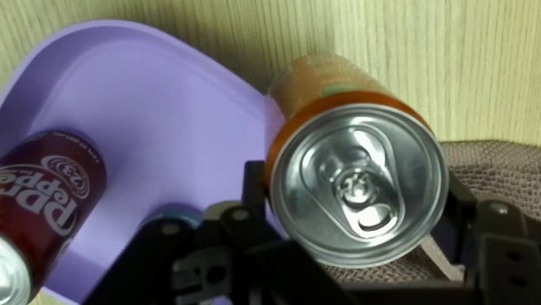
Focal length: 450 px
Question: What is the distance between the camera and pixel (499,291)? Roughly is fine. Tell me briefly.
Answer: Somewhere near 8 cm.

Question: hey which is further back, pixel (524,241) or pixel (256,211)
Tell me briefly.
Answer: pixel (256,211)

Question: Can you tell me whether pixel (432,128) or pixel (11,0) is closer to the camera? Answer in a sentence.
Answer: Pixel (11,0) is nearer the lens.

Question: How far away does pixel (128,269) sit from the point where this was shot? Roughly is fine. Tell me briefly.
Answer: Somewhere near 10 cm.

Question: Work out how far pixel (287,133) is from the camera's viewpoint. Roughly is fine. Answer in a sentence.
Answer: Pixel (287,133) sits about 14 cm away.

